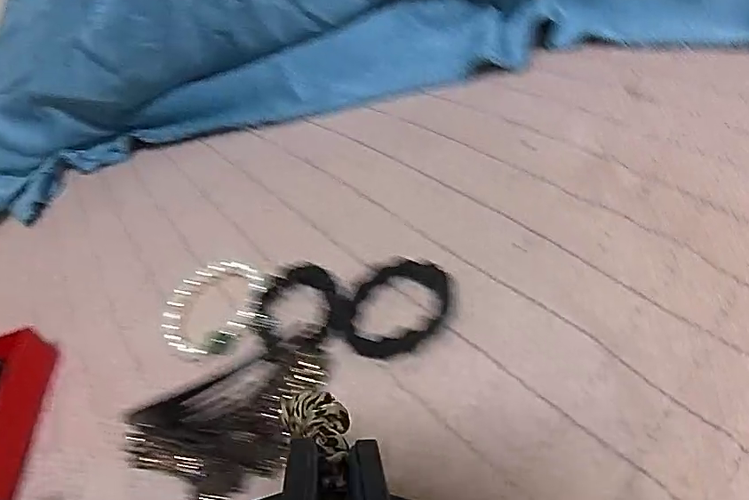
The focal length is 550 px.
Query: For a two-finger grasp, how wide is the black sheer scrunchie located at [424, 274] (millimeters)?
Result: 58
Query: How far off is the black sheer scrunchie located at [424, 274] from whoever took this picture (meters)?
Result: 0.263
